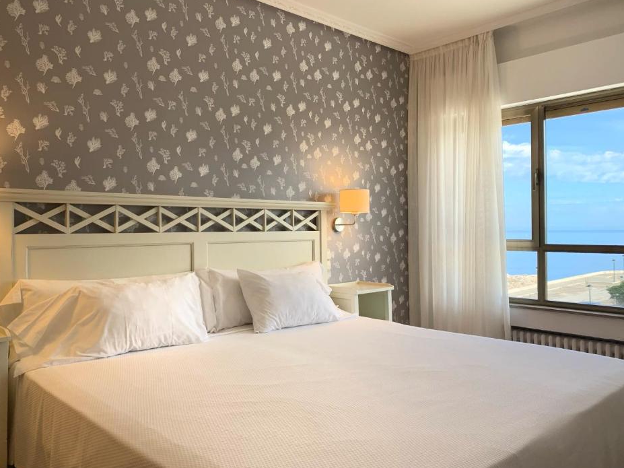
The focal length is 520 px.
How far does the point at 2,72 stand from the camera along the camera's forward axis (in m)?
2.54

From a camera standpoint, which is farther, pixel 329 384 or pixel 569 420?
pixel 329 384

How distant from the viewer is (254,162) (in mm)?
3553

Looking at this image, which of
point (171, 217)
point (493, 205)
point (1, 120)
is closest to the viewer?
point (1, 120)

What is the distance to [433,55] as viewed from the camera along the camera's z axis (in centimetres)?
453

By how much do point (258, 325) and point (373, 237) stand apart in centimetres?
171

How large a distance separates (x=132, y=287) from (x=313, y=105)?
2043 millimetres

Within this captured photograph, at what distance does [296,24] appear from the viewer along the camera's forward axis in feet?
12.5

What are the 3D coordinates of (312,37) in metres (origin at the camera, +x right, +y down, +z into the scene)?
(0.00, -1.50, 3.93)

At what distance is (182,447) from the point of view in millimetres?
1464

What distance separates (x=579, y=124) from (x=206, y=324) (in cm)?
313

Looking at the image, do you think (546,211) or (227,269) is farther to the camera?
(546,211)

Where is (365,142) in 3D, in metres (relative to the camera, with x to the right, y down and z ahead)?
(0.45, -0.77, 4.35)

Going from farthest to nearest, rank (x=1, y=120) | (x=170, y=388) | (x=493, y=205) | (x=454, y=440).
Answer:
(x=493, y=205) → (x=1, y=120) → (x=170, y=388) → (x=454, y=440)

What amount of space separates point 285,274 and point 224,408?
5.15 feet

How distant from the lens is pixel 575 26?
149 inches

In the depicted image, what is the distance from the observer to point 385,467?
1339mm

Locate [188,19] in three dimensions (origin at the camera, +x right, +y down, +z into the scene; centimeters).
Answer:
(-77, -133, 320)

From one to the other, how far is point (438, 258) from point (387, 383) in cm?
258

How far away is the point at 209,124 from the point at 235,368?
170 cm

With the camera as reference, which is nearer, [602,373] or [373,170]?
[602,373]

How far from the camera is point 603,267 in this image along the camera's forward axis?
3837 mm

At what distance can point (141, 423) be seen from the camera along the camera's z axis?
164 centimetres
